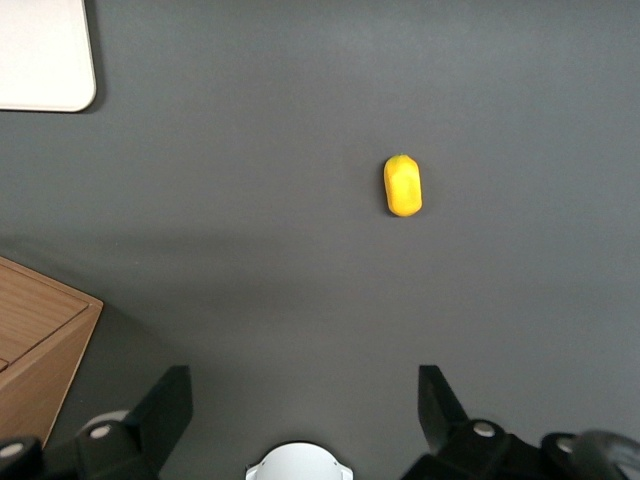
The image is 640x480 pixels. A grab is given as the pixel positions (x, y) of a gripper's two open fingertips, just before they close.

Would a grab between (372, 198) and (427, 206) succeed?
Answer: Yes

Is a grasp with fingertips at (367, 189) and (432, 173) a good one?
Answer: Yes

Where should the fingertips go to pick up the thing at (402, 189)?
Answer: [[376, 188], [423, 181]]

